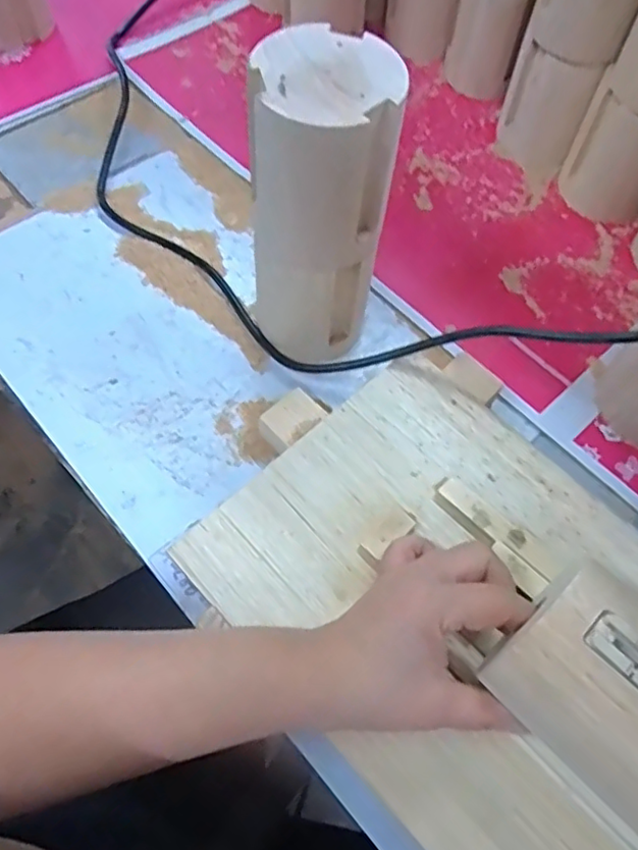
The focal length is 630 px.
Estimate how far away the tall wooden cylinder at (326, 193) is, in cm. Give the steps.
Edge pixels: (326, 25), (326, 361)
Actual span ≈ 20.7 cm
Apparent span = 361 − 25 = 336 px
Depth = focal length × actual span / apparent span = 630 × 20.7 / 336 = 38.8 cm
